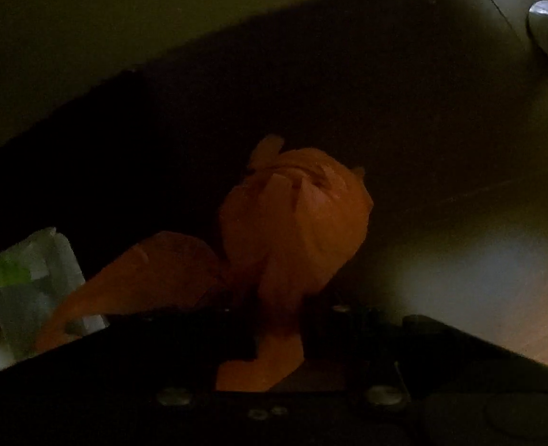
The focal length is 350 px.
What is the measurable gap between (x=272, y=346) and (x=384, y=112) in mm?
143

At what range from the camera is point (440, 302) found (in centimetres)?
16.8

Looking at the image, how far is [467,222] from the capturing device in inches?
6.81

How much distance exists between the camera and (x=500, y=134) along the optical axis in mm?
175

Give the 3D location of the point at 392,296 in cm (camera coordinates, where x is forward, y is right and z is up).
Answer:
(17.5, 6.1, -3.8)

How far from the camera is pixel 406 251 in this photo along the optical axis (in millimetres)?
177

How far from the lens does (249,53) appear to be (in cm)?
21.7

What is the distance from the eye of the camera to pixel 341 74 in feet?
0.660

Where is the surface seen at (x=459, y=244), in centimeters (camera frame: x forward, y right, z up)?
(17.1, 9.9, -1.2)

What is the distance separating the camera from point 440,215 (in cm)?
17.7

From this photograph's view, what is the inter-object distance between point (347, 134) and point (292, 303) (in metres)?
0.111

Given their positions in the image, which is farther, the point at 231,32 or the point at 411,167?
the point at 231,32

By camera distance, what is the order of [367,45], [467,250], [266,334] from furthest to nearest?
[367,45]
[467,250]
[266,334]

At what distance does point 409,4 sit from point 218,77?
0.143m

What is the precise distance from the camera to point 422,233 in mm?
177

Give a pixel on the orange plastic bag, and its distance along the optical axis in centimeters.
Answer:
[293,228], 12.3 centimeters

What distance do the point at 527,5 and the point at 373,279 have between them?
0.782 feet
